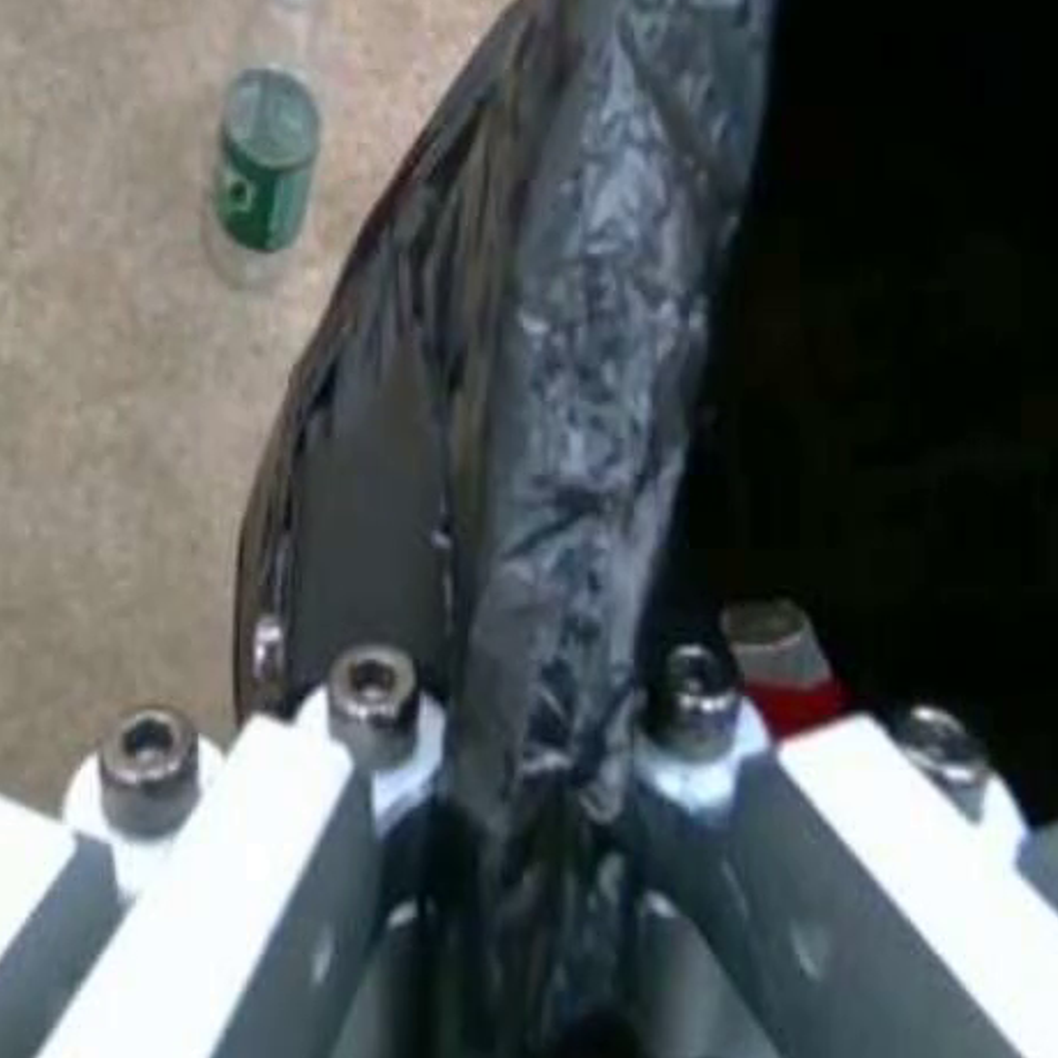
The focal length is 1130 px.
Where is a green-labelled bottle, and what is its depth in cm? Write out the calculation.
Position in the image: (268, 132)
Edges: (228, 90), (321, 104)
Size in the image = √((321 - 228)² + (104 - 90)²) = 94 px
Actual size ≈ 5.2 cm
Depth = focal length × actual size / size in the image = 1130 × 5.2 / 94 = 62.5 cm
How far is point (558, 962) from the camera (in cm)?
8.7
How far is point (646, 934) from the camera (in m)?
0.094
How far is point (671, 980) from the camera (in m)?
0.094
